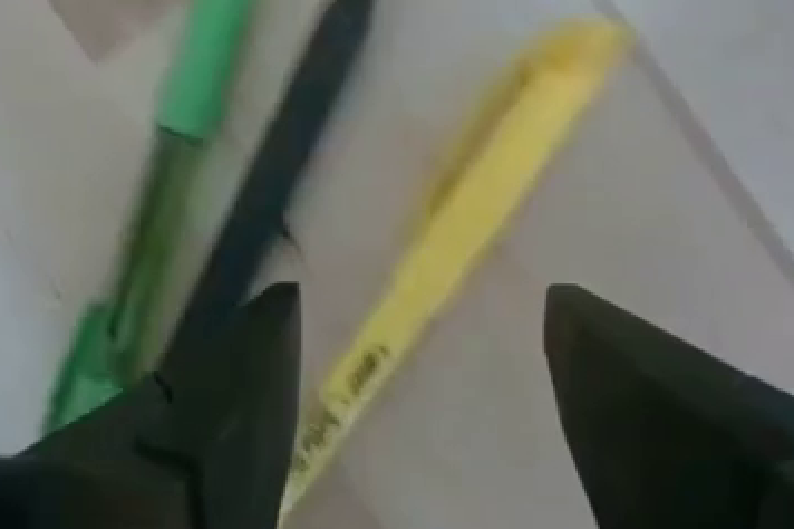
How much should the end effector move right or left, up or down, and forward or back to get to the yellow pen @ (478,217)? No need to be exact. Use a full sentence.
The three-part move needed to put the fingertips on the yellow pen @ (478,217) is 11 mm to the right, 5 mm up and 25 mm forward.
Does the TCP fall short of the green pen @ (188,117) after 25 mm along its heading? Answer yes or no.
yes
fingertips—the black pen @ (288,148) distance? No need to be exact. Use a full sentence.
From the fingertips, the distance to the black pen @ (288,148) comes to 44 mm.
Quick one: lateral offset from the jaws to the green pen @ (188,117)? No need to be exact. Use a full sentence.
The arm's lateral step to align the jaws with the green pen @ (188,117) is 42 mm to the left.
